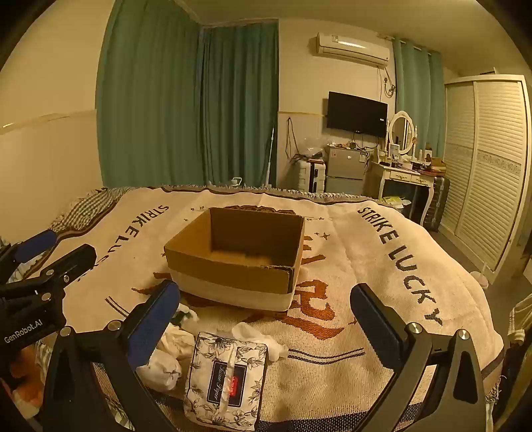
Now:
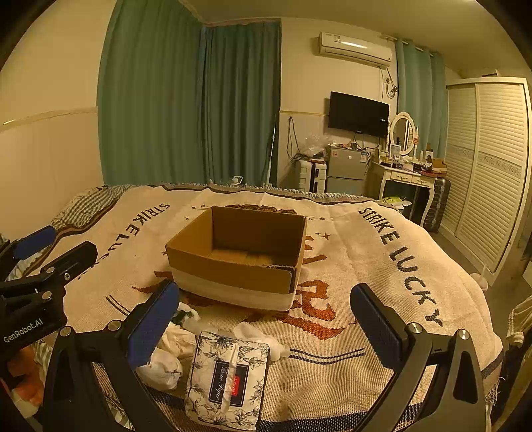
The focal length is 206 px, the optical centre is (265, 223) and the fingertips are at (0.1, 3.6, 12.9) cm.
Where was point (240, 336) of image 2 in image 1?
[239, 337]
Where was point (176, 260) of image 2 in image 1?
[175, 261]
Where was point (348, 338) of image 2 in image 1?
[347, 338]
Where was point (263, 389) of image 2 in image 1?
[261, 390]
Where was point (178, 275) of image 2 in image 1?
[177, 277]
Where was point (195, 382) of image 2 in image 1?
[193, 383]
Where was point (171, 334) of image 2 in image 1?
[170, 335]
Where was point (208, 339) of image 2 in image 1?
[206, 339]
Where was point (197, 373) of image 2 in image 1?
[195, 373]
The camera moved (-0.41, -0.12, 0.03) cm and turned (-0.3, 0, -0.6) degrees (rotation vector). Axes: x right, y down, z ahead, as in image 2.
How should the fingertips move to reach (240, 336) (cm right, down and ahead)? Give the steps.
Match in image 1: (239, 337)
Lens distortion: too large to triangulate
Depth ≈ 24.2 cm
Right of the camera ≈ -3.3 cm
Down from the camera ≈ 15.1 cm
From the fingertips = (right, down, depth) - fingertips = (-3.3, 15.1, 24.2) - (0.1, 3.6, 12.9) = (-3.4, 11.5, 11.3) cm
Is that point where the fingertips would close? no
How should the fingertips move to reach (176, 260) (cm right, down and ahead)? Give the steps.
Match in image 1: (175, 261)
Lens distortion: small
With the camera's turn undone = (175, 261) rotated by (0.3, 0, 0.6) degrees = (175, 259)
Parallax in x = 175 - 176 = -1 px, too small to triangulate
Depth ≈ 31.2 cm
Right of the camera ≈ -14.5 cm
Down from the camera ≈ 6.1 cm
From the fingertips = (right, down, depth) - fingertips = (-14.5, 6.1, 31.2) - (0.1, 3.6, 12.9) = (-14.6, 2.5, 18.3) cm
Is that point where the fingertips would close? no
